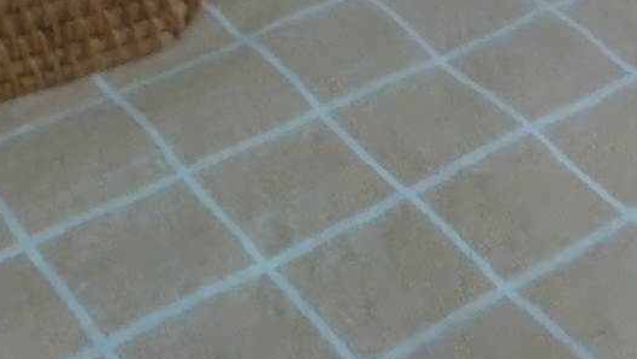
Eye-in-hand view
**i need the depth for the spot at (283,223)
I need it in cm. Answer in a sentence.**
The depth of the spot at (283,223) is 29 cm.

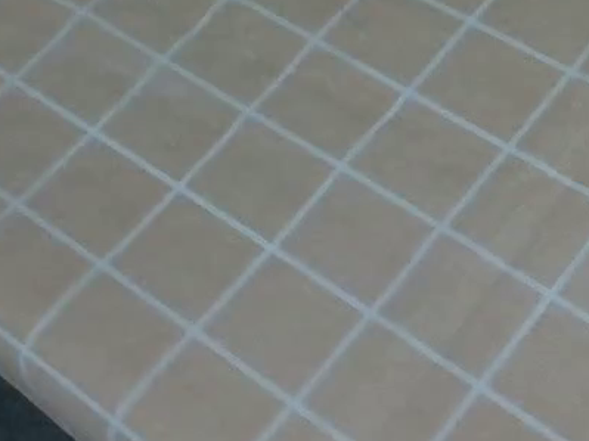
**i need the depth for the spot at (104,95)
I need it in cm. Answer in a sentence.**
The depth of the spot at (104,95) is 54 cm.

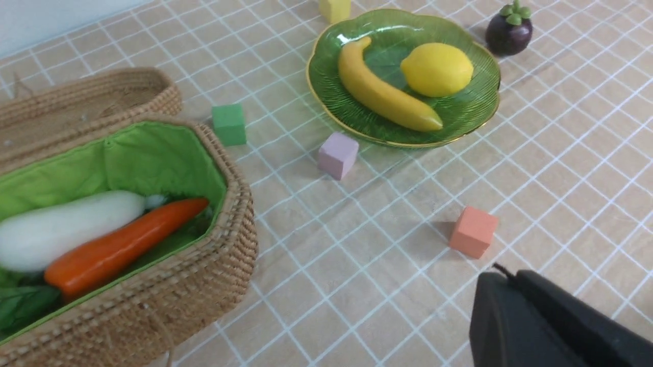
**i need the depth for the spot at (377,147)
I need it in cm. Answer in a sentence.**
The depth of the spot at (377,147) is 57 cm.

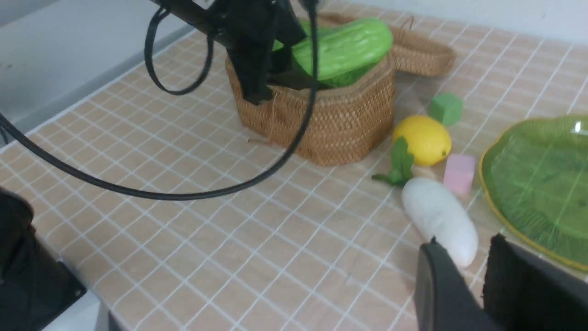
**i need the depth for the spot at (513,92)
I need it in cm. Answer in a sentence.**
The depth of the spot at (513,92) is 69 cm.

